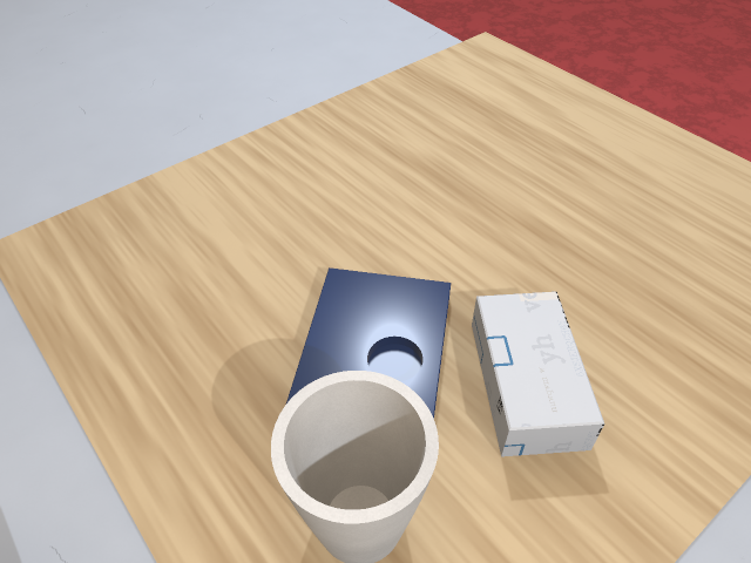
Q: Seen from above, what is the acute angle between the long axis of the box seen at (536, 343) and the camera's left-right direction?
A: Approximately 86°.
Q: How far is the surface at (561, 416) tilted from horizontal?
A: Approximately 0°.
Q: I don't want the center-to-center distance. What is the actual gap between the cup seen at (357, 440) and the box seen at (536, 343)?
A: Approximately 5 cm.
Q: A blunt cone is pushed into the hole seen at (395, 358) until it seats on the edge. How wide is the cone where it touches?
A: Approximately 3 cm.
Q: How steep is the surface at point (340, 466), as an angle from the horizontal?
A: Approximately 81°.
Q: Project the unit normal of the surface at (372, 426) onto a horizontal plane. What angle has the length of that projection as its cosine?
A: Approximately 8°.
